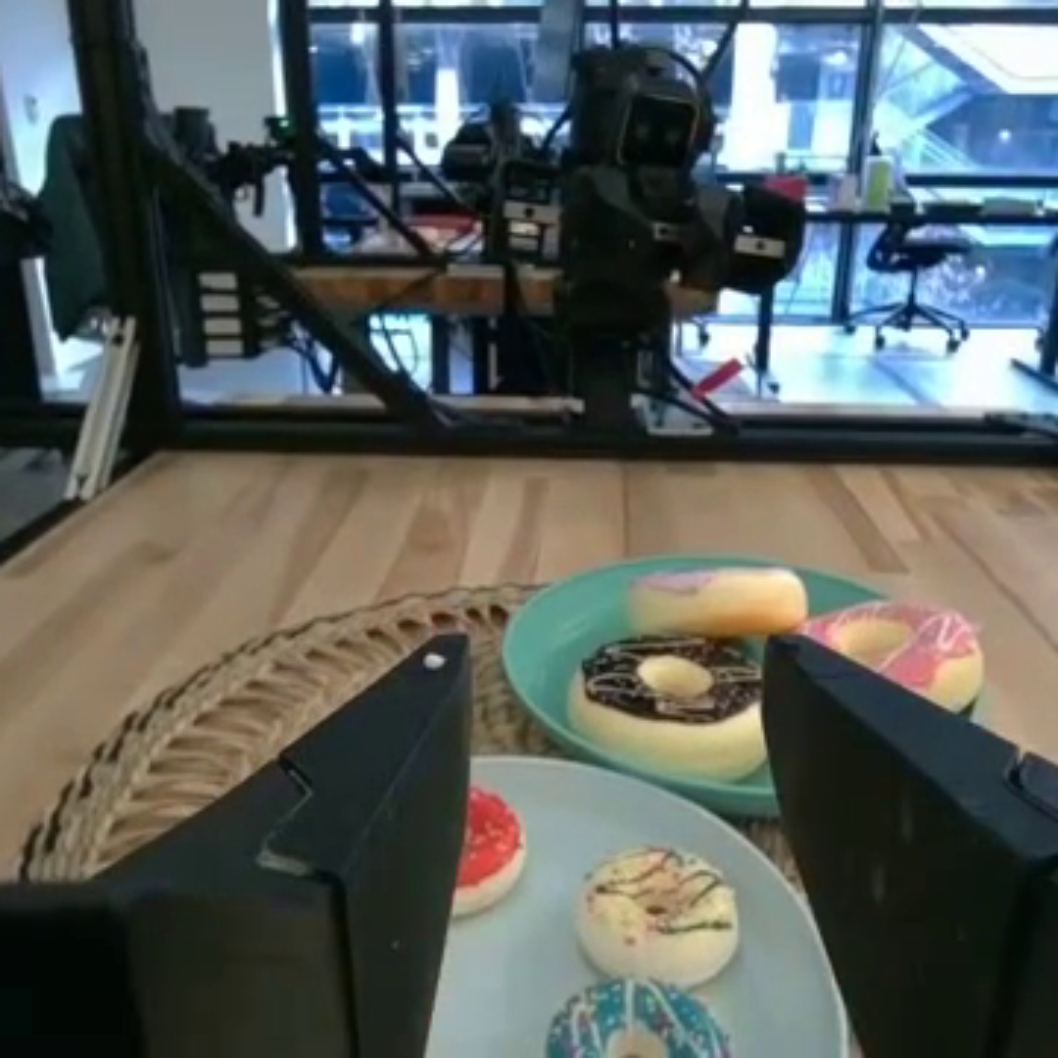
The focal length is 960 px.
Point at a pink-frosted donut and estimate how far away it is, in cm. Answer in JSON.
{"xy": [912, 642], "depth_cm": 38.1}
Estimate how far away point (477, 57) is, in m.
3.874
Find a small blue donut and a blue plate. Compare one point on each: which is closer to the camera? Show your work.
Small blue donut: at (630, 1009), depth ≈ 25.4 cm
Blue plate: at (571, 618), depth ≈ 47.4 cm
Compare the depths: 25.4 < 47.4
Answer: small blue donut
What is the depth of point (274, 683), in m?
0.448
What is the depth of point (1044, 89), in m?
3.920
